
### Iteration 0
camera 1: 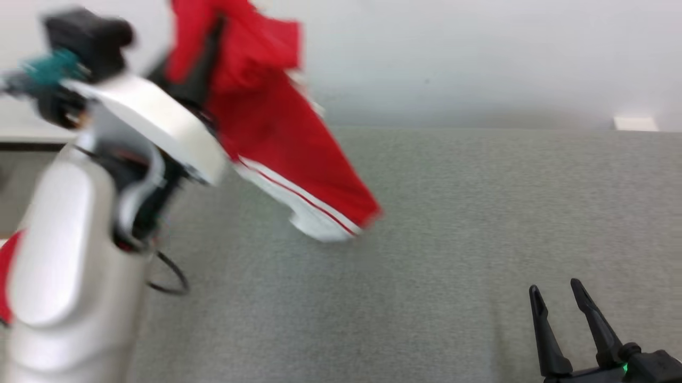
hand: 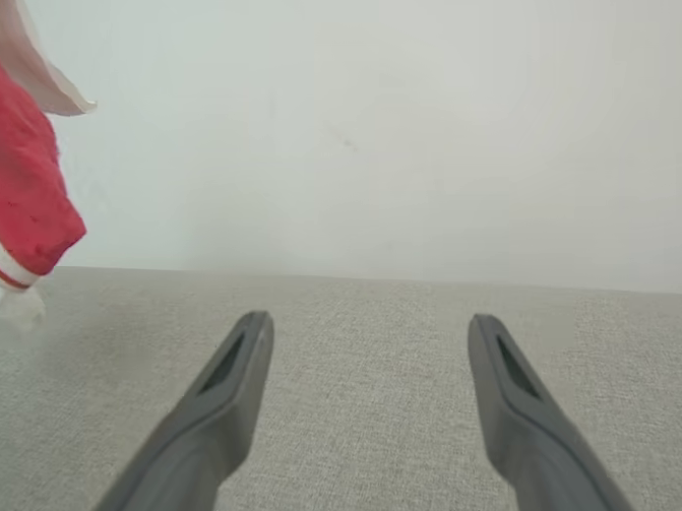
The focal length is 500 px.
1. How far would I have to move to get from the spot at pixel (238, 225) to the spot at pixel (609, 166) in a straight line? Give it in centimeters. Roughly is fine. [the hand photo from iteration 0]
I'd say 50 cm.

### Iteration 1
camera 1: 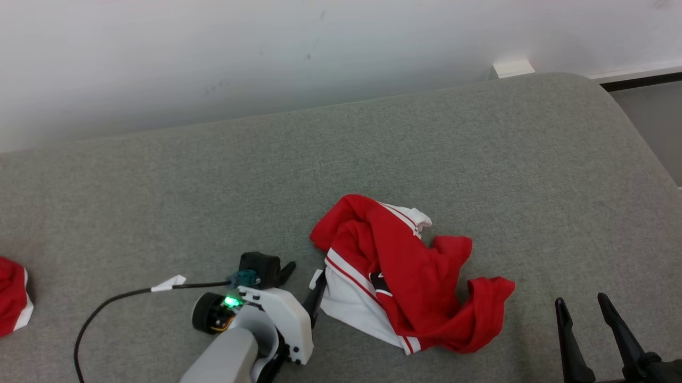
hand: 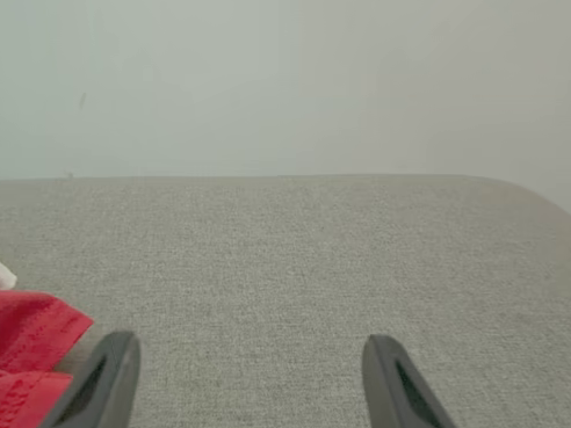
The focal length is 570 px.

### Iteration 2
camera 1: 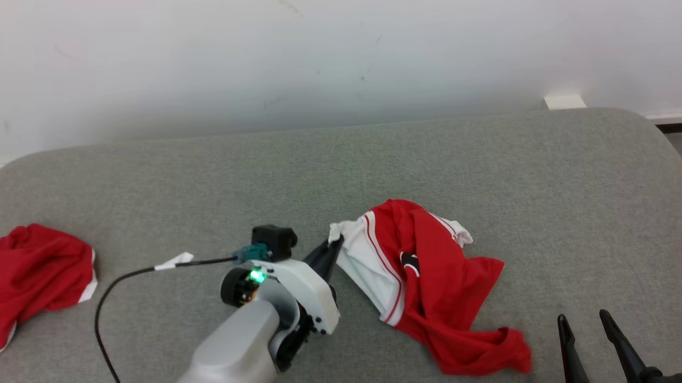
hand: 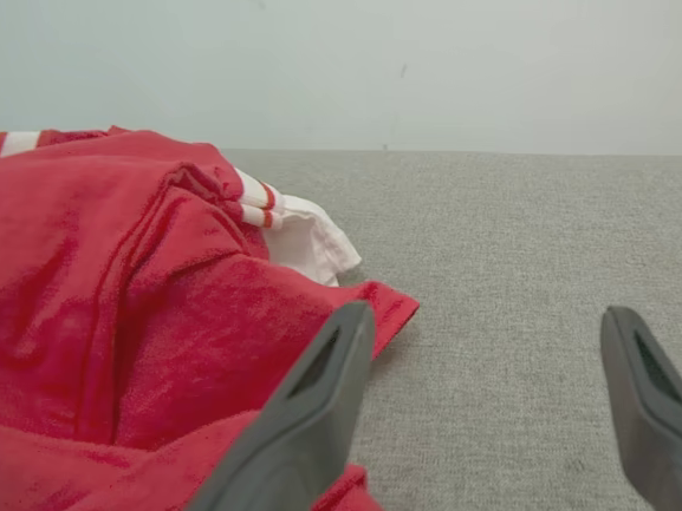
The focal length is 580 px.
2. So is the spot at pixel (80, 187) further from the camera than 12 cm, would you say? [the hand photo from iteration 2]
yes
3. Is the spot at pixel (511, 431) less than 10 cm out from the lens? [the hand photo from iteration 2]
no
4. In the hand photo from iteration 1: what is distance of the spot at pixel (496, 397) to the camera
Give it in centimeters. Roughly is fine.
24 cm, roughly.
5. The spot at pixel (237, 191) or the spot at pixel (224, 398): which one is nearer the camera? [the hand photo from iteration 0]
The spot at pixel (224, 398).
